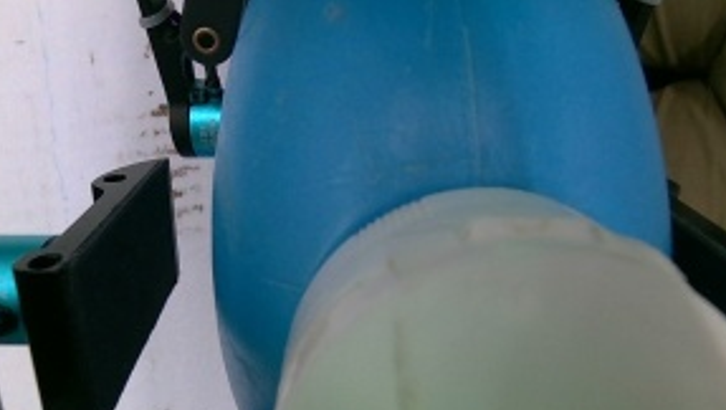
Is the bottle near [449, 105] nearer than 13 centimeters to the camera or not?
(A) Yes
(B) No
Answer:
(A) Yes
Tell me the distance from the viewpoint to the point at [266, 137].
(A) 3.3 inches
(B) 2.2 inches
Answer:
(B) 2.2 inches
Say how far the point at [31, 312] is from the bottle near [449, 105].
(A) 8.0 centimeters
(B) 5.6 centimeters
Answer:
(B) 5.6 centimeters
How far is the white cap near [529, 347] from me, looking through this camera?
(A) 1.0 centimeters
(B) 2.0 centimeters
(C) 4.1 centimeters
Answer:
(C) 4.1 centimeters
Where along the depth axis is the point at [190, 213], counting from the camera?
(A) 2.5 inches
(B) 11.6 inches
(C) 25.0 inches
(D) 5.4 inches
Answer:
(B) 11.6 inches
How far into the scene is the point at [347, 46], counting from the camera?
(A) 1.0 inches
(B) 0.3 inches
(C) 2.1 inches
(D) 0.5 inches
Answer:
(C) 2.1 inches
